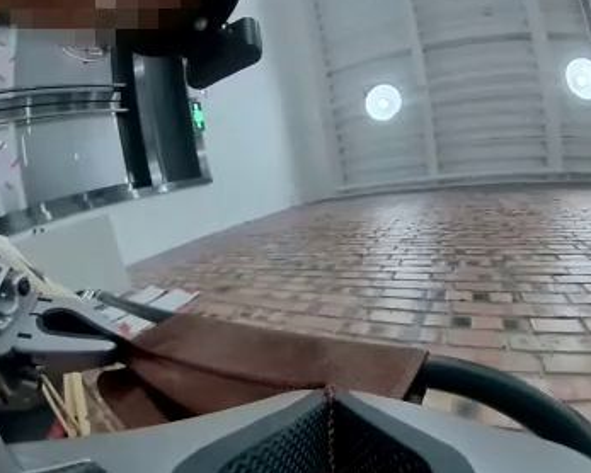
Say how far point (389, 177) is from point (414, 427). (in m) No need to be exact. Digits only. 4.6
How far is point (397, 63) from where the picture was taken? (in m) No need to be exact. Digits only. 3.7
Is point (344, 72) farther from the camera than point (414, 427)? Yep.
